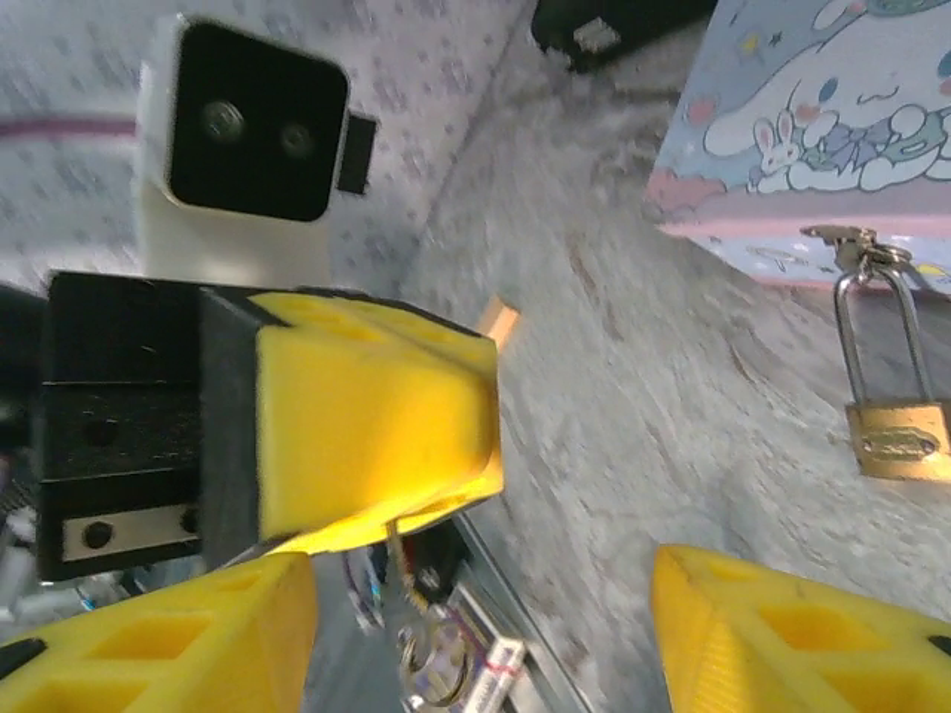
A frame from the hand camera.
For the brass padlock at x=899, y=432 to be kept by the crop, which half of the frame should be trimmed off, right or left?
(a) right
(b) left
b

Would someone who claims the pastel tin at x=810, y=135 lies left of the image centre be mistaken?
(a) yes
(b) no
a

